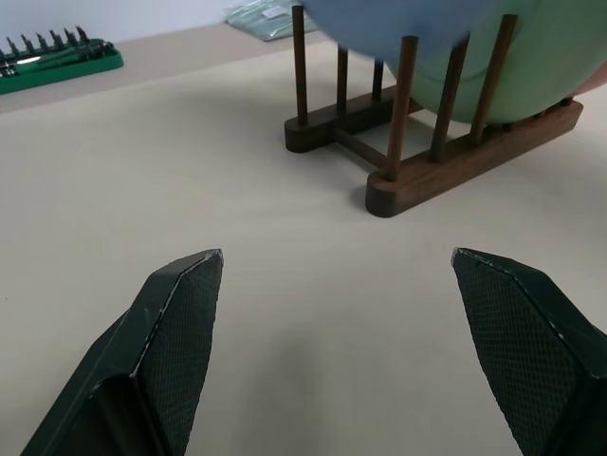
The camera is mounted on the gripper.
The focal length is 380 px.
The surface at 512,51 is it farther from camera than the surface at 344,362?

Yes.

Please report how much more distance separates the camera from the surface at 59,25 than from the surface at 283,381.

The gap is 361 mm.

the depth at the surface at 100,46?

I'd say 464 mm.

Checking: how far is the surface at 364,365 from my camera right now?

Roughly 144 mm.

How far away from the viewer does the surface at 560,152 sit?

275 mm from the camera.

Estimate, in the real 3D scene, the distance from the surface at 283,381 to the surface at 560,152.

Approximately 266 mm.

